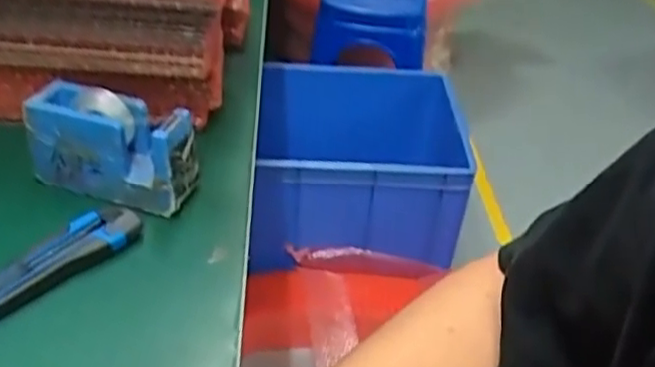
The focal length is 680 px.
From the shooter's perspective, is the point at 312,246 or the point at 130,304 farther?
the point at 312,246

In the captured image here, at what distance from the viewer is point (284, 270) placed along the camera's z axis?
4.508 ft

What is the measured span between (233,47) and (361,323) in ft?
2.28

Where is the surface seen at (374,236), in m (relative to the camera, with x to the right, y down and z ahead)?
(0.094, 0.106, 1.357)

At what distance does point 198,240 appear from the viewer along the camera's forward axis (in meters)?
0.55

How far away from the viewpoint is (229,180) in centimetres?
60.5

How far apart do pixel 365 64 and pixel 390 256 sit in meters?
0.46

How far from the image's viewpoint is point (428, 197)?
4.304 ft

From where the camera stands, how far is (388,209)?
4.346ft

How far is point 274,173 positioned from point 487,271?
0.94m

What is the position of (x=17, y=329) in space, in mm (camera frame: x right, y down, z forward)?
(-208, 98, 456)

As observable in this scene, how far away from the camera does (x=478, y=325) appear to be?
1.094ft

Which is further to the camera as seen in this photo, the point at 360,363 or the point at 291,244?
the point at 291,244

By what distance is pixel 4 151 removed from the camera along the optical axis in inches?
23.73

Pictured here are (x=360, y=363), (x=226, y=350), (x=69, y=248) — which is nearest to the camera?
(x=360, y=363)

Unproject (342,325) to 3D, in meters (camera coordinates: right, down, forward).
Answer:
(0.030, 0.275, 1.316)

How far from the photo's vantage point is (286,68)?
153.7cm

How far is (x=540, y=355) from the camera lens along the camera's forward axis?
30.3 centimetres

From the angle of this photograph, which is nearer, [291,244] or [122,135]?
[122,135]

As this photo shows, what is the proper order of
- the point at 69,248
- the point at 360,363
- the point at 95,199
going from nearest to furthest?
the point at 360,363 → the point at 69,248 → the point at 95,199

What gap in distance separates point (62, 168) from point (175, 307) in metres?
0.17

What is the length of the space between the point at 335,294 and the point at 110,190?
2.737 feet

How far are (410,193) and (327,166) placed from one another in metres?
0.17
